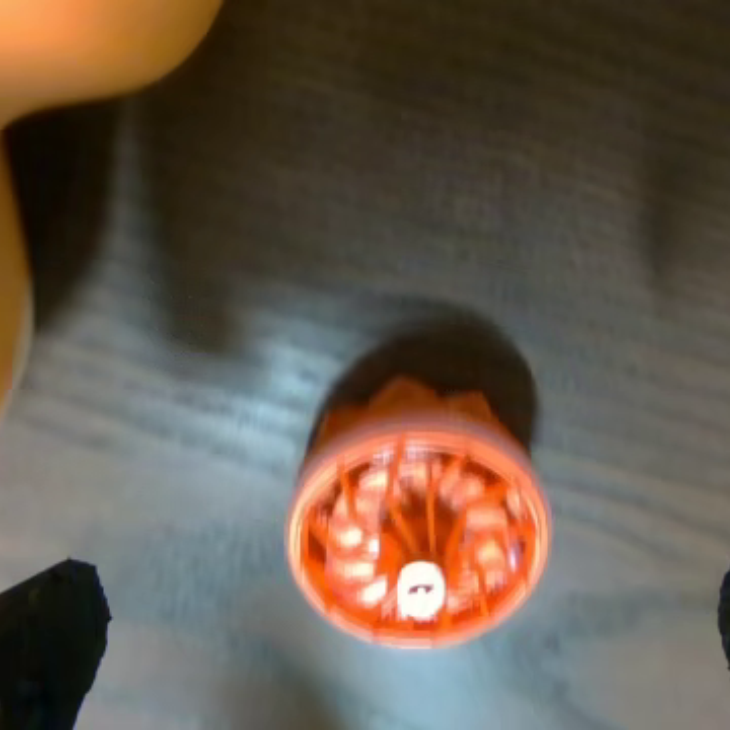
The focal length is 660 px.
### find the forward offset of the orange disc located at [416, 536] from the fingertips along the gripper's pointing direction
2.6 cm

